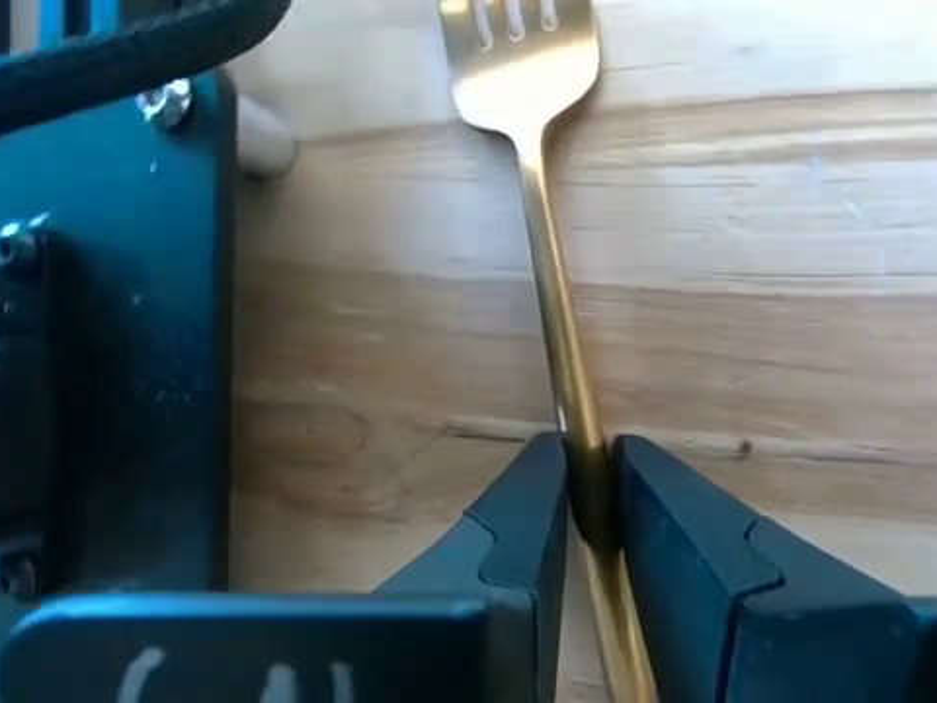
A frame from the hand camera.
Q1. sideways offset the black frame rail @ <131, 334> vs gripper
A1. Compared with the fingertips, the black frame rail @ <131, 334> sits off to the side by 7.9 centimeters left.

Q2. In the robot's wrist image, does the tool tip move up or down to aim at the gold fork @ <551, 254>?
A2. For the fingers to point right at the gold fork @ <551, 254>, the wrist-cam view says move up.

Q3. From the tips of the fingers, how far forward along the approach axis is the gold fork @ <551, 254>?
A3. To be level with the gold fork @ <551, 254>, the gripper must still advance 1.4 centimeters.

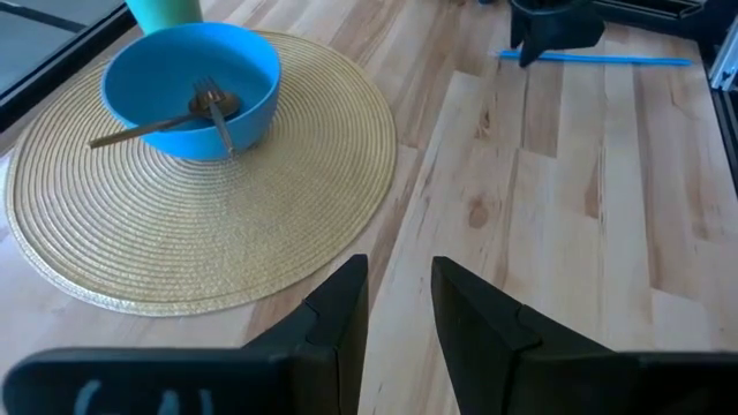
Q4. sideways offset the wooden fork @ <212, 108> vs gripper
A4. Compared with the fingertips, the wooden fork @ <212, 108> sits off to the side by 14.4 centimeters left.

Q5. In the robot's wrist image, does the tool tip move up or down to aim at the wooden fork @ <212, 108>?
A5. For the fingers to point right at the wooden fork @ <212, 108>, the wrist-cam view says move up.

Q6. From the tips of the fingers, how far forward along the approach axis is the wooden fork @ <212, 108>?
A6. To be level with the wooden fork @ <212, 108>, the gripper must still advance 22.4 centimeters.

